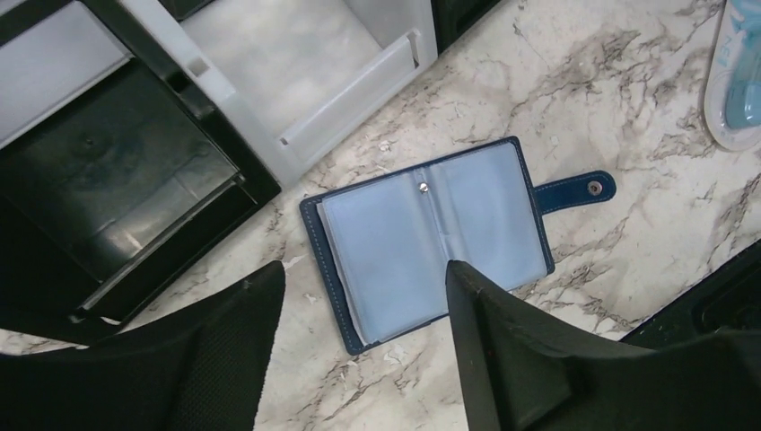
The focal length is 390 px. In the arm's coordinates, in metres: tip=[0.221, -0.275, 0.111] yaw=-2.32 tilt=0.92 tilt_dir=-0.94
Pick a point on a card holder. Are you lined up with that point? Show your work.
Card holder: at (455, 208)
Where the gripper would land if lowered vertically: (335, 254)
Gap right in the picture ≈ 0.080 m
Gap up in the picture ≈ 0.029 m
Picture right, in the arm's axes = (cos(yaw), sin(yaw)) = (cos(-2.32), sin(-2.32)) = (-0.681, -0.732)
Picture up, in the arm's axes = (-sin(yaw), cos(yaw)) = (0.732, -0.681)
Move = gap right · picture right + gap up · picture up = 0.080 · (-0.681, -0.732) + 0.029 · (0.732, -0.681) = (-0.033, -0.078) m
Goal = tip + move = (0.221, -0.275) + (-0.033, -0.078) = (0.188, -0.353) m
Distance to move = √((-0.033)² + (-0.078)²) = 0.085 m
Lined up (within 0.02 m)? 0.085 ≥ 0.02, so no
